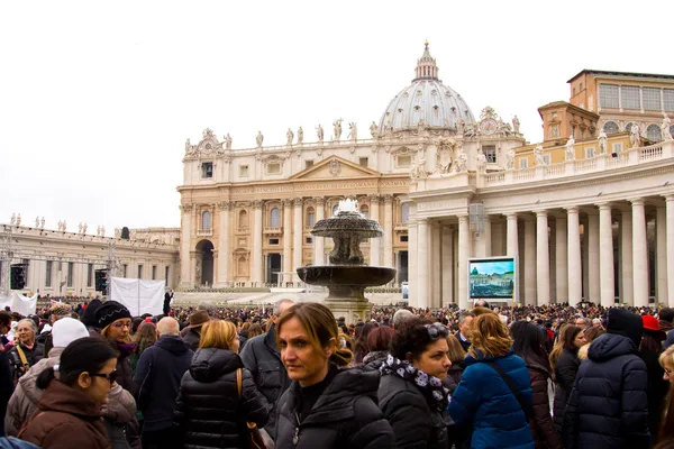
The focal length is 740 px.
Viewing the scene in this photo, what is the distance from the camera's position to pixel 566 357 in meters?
7.61

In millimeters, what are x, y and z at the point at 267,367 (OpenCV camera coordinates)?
(-618, 1281, 6586)

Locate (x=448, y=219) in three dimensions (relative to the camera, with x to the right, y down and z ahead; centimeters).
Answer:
(586, -26, 3859)

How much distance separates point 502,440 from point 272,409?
2.17m

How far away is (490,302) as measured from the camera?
31484 millimetres

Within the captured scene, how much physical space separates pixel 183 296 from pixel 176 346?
223 feet

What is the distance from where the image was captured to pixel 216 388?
557cm

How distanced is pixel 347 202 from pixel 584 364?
15.4m

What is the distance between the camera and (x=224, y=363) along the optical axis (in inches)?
220

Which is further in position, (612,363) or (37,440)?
(612,363)

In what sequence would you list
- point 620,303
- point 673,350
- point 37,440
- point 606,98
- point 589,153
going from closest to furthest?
point 37,440, point 673,350, point 620,303, point 589,153, point 606,98

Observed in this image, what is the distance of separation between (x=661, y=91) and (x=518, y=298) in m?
36.0

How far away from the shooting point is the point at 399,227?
260 ft

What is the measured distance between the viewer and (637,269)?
3150 cm

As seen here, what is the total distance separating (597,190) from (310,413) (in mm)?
31995

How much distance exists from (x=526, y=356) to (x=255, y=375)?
2.48 metres

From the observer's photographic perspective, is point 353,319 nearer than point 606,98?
Yes

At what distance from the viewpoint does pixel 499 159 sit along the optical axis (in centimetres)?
7594

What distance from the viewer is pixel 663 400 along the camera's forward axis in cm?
646

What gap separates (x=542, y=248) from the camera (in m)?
34.9

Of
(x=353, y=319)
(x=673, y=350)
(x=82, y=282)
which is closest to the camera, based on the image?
(x=673, y=350)

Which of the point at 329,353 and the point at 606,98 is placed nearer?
the point at 329,353

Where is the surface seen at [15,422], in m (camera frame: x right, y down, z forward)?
(-2.15, 1.32, 4.92)
